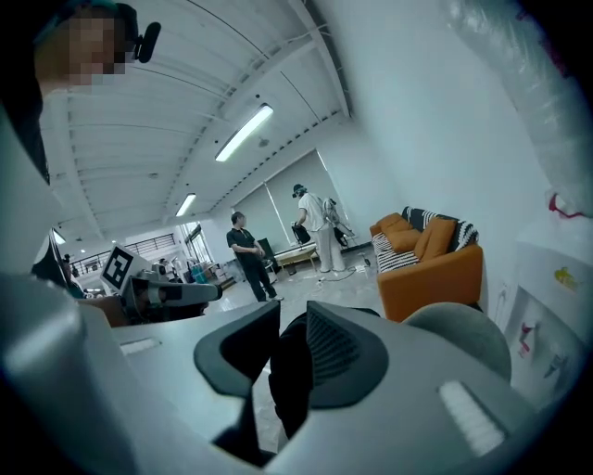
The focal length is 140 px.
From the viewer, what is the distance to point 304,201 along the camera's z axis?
7.256 ft

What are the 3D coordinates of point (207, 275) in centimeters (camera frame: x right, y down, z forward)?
(-398.5, 187.4, 570.7)

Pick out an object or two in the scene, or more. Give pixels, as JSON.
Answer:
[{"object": "grey chair", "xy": [463, 339]}, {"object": "black bag", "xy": [289, 380]}]

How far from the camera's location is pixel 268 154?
3.172m

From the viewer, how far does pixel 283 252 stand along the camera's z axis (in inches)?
165.42

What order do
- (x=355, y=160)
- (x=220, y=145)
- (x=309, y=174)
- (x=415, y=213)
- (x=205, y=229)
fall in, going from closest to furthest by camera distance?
1. (x=415, y=213)
2. (x=220, y=145)
3. (x=355, y=160)
4. (x=309, y=174)
5. (x=205, y=229)

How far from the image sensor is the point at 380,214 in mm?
2504

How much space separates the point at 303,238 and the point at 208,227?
15.335ft

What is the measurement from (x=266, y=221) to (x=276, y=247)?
0.852 m

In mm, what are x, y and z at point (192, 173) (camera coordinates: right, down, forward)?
(-2088, -1233, 2384)

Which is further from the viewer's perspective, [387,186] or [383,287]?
[387,186]

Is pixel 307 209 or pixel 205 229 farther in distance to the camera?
pixel 205 229

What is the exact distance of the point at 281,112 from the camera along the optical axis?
1.941 metres

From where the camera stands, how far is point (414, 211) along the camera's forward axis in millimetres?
1397

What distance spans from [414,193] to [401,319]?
4.517 feet

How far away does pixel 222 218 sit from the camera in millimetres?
4727

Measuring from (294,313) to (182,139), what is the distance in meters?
2.939

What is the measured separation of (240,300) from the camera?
2.808 metres
